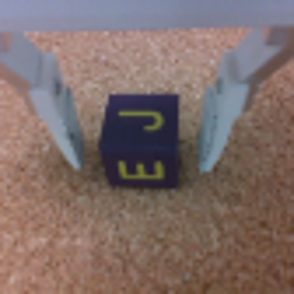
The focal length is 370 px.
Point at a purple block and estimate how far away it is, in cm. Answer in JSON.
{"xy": [138, 141], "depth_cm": 16.4}
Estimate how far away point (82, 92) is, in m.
0.23
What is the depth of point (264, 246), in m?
0.17
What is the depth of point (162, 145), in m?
0.16
